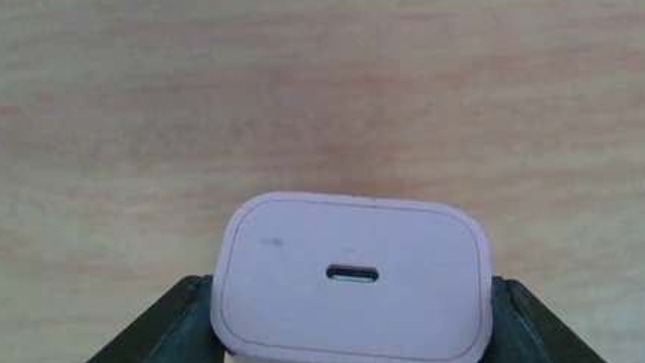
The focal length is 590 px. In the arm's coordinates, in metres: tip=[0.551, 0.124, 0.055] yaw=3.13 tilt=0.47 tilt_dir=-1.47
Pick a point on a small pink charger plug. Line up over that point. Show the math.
Small pink charger plug: at (353, 278)
Where the gripper would land: (351, 308)
Gap right in the image ≈ 0.000 m
Gap up in the image ≈ 0.006 m
Image right, in the arm's axes = (cos(yaw), sin(yaw)) = (cos(3.13), sin(3.13)) = (-1.000, 0.012)
Image up, in the arm's axes = (-sin(yaw), cos(yaw)) = (-0.012, -1.000)
Move = gap right × image right + gap up × image up = 0.000 × (-1.000, 0.012) + 0.006 × (-0.012, -1.000) = (0.000, -0.006) m
New position = tip + move = (0.551, 0.124) + (0.000, -0.006) = (0.551, 0.118) m
Length of the move = √(0.000² + (-0.006)²) = 0.006 m
Lined up to begin with (within 0.02 m)? 0.006 < 0.02, so yes
